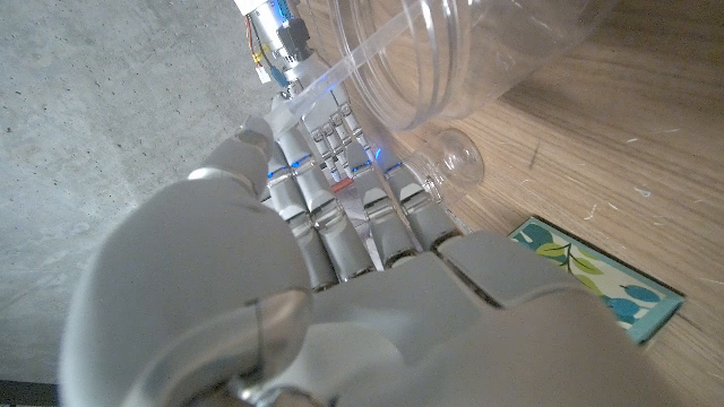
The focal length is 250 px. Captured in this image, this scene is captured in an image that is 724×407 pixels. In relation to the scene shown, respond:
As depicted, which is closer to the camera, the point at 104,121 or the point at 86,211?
the point at 104,121

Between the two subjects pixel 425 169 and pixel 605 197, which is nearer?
pixel 605 197

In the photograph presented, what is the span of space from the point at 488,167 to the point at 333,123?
0.826 ft

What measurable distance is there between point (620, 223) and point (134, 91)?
0.95m

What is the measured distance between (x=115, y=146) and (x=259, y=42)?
66.4 centimetres

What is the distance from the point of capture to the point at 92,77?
60.8 centimetres

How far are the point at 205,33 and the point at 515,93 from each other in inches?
30.09

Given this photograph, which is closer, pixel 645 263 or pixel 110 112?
pixel 645 263

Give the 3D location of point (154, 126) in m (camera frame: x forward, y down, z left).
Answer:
(0.721, -0.218, 0.576)

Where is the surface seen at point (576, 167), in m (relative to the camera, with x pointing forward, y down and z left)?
(0.198, -0.030, -0.172)

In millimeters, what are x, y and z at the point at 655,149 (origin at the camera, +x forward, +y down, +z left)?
(150, -32, -176)

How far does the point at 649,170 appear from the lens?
157 millimetres

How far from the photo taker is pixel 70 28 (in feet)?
1.80

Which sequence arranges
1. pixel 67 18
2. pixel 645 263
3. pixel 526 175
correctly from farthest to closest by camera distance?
pixel 67 18 → pixel 526 175 → pixel 645 263

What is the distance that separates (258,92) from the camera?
0.80m

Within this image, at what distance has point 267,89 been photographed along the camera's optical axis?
807mm

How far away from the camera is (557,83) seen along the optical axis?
7.03 inches

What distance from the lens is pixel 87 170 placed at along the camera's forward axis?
709 millimetres

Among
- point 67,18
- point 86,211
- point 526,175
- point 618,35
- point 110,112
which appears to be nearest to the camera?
point 618,35

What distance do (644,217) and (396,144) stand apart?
36.4 cm

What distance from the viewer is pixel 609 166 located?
0.579ft

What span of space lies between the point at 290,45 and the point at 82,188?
0.83 m

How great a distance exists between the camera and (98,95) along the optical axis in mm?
631
